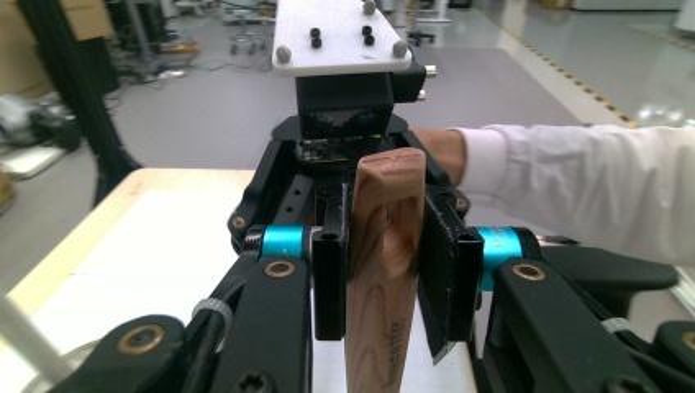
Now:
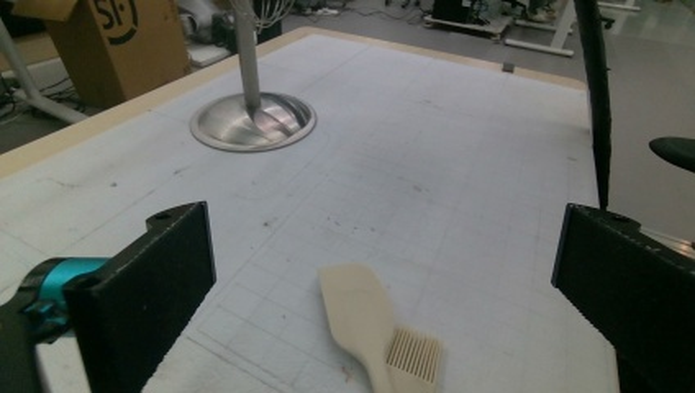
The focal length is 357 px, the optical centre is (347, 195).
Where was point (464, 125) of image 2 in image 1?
hidden
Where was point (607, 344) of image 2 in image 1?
out of view
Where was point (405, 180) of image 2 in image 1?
out of view
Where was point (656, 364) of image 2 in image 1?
on the gripper
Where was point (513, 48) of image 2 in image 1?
hidden
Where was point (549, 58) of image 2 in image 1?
hidden
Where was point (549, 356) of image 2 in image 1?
out of view
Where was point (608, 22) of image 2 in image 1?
[430, 37]
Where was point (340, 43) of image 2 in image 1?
[181, 199]
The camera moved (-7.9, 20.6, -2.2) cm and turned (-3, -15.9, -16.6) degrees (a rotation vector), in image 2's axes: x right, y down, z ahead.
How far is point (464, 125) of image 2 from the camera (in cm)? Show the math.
Match in image 1: hidden, so can't triangulate
Depth by eye: about 45.0 cm
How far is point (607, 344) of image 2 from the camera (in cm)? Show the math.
Match in image 1: out of view, so can't triangulate
Depth by eye: about 23.0 cm
